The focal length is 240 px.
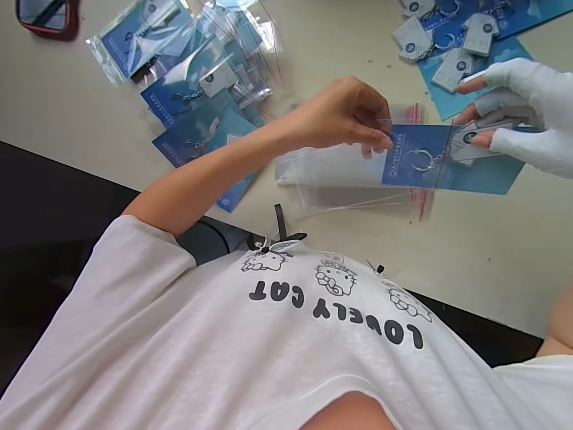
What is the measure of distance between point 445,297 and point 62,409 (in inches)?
17.26

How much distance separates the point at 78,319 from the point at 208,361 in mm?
104

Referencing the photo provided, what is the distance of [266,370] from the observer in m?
0.16

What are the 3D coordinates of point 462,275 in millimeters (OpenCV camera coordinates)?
(270, 93, 370)

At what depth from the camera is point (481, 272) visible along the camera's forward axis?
0.36 metres

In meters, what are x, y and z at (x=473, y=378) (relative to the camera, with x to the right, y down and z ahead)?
(0.148, 0.130, 0.192)

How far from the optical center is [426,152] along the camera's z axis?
27.1 cm

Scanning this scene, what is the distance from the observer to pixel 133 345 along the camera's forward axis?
0.17m

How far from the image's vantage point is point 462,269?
0.37m

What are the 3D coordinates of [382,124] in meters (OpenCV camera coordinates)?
(0.107, -0.101, 0.267)

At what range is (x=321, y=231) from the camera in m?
0.38

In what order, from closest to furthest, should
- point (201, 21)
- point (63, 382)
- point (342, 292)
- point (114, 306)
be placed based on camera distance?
point (63, 382) → point (114, 306) → point (342, 292) → point (201, 21)

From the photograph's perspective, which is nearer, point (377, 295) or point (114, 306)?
point (114, 306)

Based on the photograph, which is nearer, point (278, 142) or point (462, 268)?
point (278, 142)

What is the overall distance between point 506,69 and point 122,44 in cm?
50.9

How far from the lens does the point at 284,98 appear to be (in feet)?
1.19

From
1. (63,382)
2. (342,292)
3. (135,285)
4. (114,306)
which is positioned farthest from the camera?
(342,292)

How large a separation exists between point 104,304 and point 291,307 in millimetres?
148

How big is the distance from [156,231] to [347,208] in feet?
0.86

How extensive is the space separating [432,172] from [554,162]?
0.10 m

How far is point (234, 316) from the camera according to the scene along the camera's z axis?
19.3cm

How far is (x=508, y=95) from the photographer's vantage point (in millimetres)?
213

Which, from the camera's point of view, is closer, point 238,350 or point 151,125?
point 238,350
